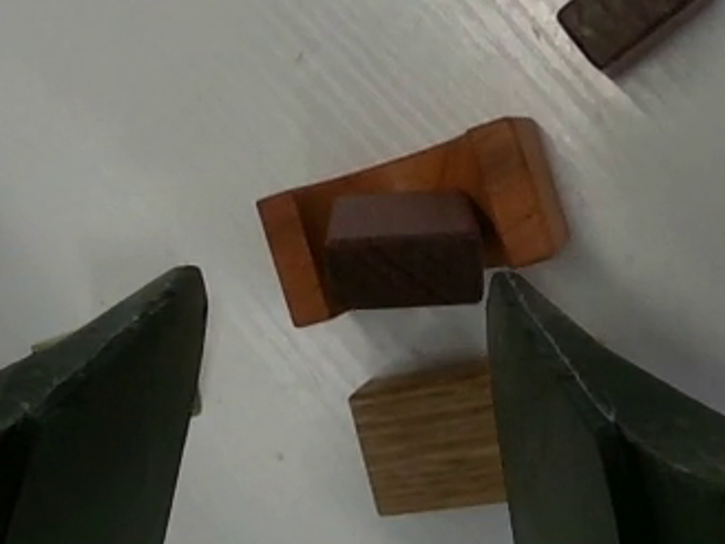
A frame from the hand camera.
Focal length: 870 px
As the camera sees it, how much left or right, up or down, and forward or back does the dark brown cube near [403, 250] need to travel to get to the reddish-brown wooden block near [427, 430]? Right by 0.007m / down by 0.044m / forward by 0.034m
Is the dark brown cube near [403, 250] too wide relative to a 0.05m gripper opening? No
